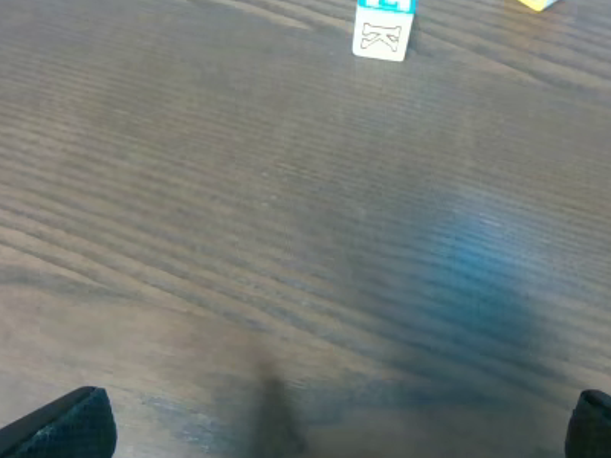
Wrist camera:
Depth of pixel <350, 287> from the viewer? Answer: Estimated at 8.0 in.
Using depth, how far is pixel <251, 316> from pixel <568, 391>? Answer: Roughly 5.0 in in a straight line.
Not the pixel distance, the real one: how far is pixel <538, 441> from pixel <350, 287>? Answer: The distance is about 3.6 in.
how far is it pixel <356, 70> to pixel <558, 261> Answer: Roughly 5.7 in in a straight line.
